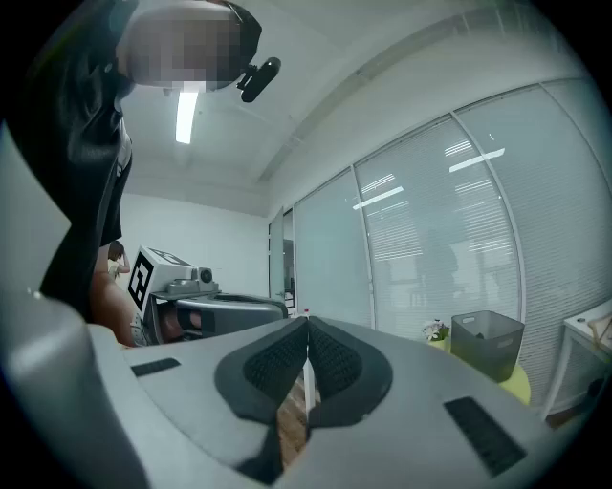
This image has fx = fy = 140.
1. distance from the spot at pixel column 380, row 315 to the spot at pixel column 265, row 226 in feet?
~8 feet
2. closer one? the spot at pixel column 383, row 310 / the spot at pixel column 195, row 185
the spot at pixel column 383, row 310
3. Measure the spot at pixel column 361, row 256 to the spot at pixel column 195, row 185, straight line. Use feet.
~10 feet
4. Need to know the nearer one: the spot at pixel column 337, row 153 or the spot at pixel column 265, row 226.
the spot at pixel column 337, row 153
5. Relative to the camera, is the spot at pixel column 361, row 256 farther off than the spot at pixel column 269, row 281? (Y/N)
N
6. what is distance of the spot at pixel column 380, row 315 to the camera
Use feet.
~3 feet
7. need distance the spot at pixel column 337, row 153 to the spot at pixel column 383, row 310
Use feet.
~6 feet
